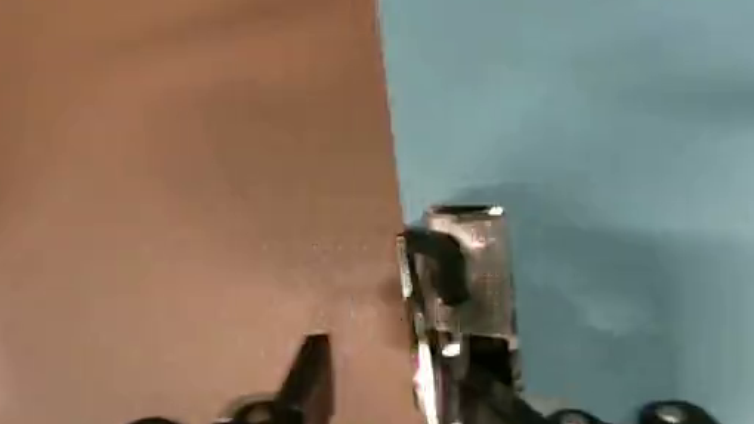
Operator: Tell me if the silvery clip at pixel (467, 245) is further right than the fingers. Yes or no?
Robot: yes
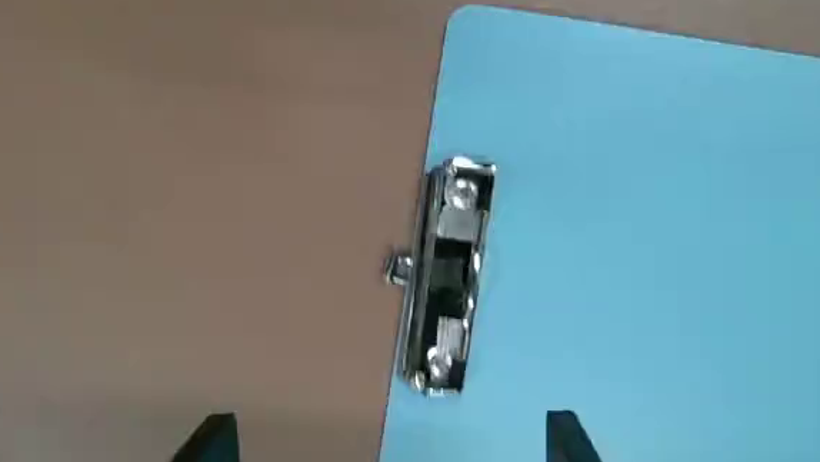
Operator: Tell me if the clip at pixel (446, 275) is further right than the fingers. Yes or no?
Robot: yes
